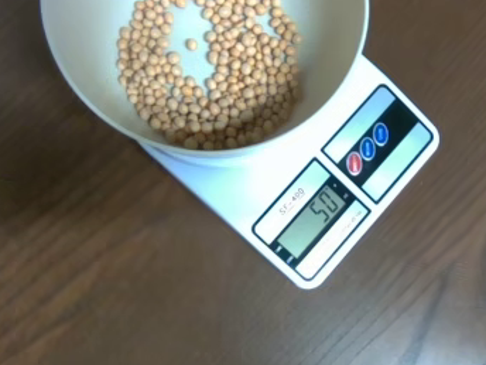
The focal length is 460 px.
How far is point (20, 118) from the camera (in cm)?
32.0
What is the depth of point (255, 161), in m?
0.309
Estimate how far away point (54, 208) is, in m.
0.318
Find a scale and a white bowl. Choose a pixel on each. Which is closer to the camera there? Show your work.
Scale: pixel (301, 201), depth ≈ 31.4 cm
White bowl: pixel (86, 16), depth ≈ 25.4 cm
Comparison: 25.4 < 31.4
Answer: white bowl
